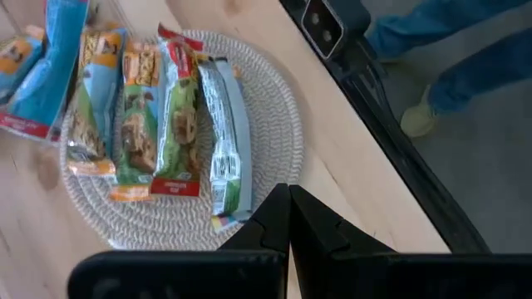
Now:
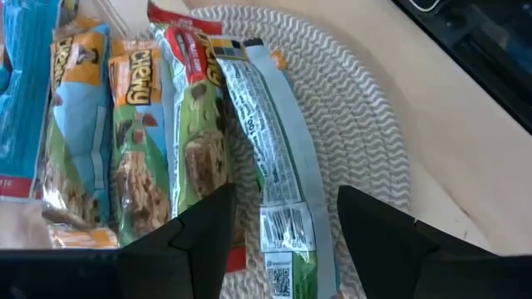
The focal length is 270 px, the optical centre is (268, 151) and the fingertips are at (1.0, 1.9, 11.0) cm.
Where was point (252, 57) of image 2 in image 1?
[219, 68]
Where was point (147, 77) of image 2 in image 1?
[150, 70]
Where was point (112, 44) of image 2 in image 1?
[126, 43]
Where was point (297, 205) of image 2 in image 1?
[234, 154]
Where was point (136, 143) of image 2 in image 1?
[138, 109]
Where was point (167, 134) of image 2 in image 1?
[159, 106]
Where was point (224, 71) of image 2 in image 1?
[201, 74]
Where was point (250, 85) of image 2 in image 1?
[216, 84]
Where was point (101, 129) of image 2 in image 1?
[111, 98]
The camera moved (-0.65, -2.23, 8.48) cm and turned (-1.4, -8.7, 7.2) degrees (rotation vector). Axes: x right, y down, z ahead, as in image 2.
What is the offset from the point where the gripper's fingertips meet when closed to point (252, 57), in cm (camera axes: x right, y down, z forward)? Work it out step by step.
In image 1: (219, 68)
Lens distortion: small, but the point shifts too little to triangulate reliably
Estimated depth ≈ 12.6 cm
Right of the camera = (x − centre x) × depth ÷ focal length = (252 − 268) × 12.6 ÷ 270 = -0.7 cm
Down from the camera = (y − centre y) × depth ÷ focal length = (57 − 151) × 12.6 ÷ 270 = -4.4 cm
From the fingertips = (right, down, depth) − fingertips = (-0.7, -4.4, 12.6) − (1.0, 1.9, 11.0) = (-1.7, -6.3, 1.6) cm
Between the fingers? no
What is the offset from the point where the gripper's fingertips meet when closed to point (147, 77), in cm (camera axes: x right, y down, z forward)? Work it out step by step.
In image 1: (150, 70)
Lens distortion: small
Corrected for the turn = (150, 70) rotated by (1.4, 8.7, -7.2) degrees = (186, 80)
Shift in x = 186 − 147 = 39 px
Pixels from centre = 186 − 268 = -82 px
Depth = (focal length × move right − pixels from centre × move ahead) ÷ shift = (270 × (-0.65) − (-82) × 8.48) ÷ 39 = (-175.5 − (-695.36)) ÷ 39 = 519.86 ÷ 39 = 13.3 cm
Right of the camera = (x − centre x) × depth ÷ focal length = (147 − 268) × 13.3 ÷ 270 = -6.0 cm
Down from the camera = (y − centre y) × depth ÷ focal length = (77 − 151) × 13.3 ÷ 270 = -3.6 cm
From the fingertips = (right, down, depth) − fingertips = (-6.0, -3.6, 13.3) − (1.0, 1.9, 11.0) = (-7.0, -5.5, 2.3) cm
Between the fingers? no
